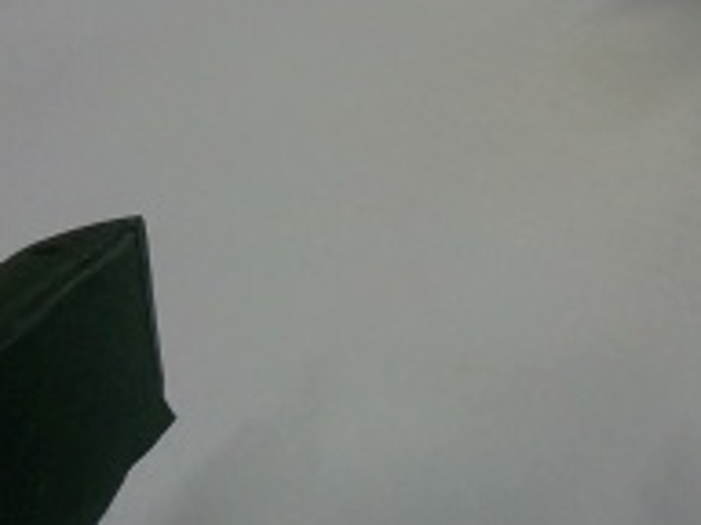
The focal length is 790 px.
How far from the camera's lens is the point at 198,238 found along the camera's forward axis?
242mm

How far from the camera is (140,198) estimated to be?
25.8cm

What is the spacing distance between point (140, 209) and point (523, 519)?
151mm

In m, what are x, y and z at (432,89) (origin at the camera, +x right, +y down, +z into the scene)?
(0.032, -0.066, 0.295)

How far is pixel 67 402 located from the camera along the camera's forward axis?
0.078 m

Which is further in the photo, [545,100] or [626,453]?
[545,100]

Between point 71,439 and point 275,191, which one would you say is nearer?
point 71,439

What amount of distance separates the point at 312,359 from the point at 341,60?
0.154 m

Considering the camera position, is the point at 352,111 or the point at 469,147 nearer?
the point at 469,147

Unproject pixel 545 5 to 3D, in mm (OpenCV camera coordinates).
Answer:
(89, -117, 345)

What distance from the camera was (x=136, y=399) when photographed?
87 millimetres

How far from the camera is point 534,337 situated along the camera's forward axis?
20.2cm

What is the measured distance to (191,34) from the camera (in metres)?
0.339

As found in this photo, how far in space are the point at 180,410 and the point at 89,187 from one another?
0.099 meters

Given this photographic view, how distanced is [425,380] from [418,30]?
0.611ft

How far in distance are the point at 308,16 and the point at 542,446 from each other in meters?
0.235

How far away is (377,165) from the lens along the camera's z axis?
0.861 feet

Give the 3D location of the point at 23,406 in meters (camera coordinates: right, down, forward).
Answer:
(-0.027, 0.012, 0.073)

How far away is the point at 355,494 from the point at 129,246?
105mm

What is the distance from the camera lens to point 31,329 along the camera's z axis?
0.245 ft

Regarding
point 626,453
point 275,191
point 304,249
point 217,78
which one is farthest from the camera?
point 217,78

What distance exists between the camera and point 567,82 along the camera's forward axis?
29.4 centimetres

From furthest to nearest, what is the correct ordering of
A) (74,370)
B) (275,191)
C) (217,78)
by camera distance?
(217,78), (275,191), (74,370)
